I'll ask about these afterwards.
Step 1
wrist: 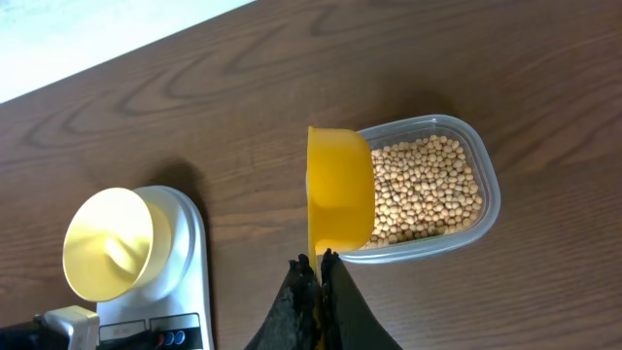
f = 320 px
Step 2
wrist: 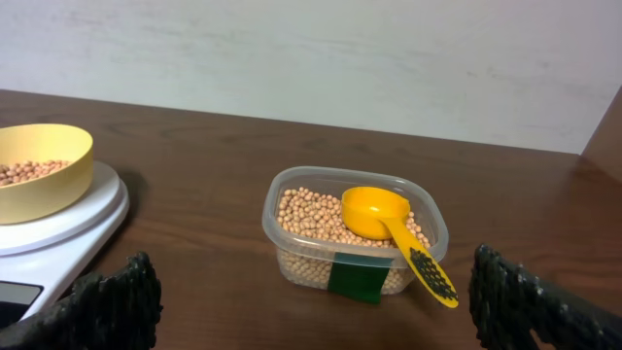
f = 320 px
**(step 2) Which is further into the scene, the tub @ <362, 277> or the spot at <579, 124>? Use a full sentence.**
Between the tub @ <362, 277> and the spot at <579, 124>, the greater distance from the camera belongs to the spot at <579, 124>.

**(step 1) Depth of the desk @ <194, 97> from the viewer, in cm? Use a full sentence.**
The camera sees the desk @ <194, 97> at a depth of 46.2 centimetres.

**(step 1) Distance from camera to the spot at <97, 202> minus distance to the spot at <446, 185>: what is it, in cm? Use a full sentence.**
Subtracting the depth of the spot at <446, 185> from that of the spot at <97, 202> gives 7.1 centimetres.

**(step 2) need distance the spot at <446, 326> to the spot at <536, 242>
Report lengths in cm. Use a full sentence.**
Going straight from the spot at <446, 326> to the spot at <536, 242> covers 20.5 centimetres.

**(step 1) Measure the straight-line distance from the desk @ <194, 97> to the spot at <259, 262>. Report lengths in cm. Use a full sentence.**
The straight-line distance between the desk @ <194, 97> and the spot at <259, 262> is 25.8 centimetres.

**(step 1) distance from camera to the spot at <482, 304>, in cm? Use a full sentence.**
The estimated depth of the spot at <482, 304> from the camera is 29.8 centimetres.

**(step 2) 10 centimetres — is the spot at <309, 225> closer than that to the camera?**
No.

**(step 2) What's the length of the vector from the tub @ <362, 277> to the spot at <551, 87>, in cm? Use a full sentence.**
The segment joining the tub @ <362, 277> and the spot at <551, 87> has a length of 57.4 centimetres.

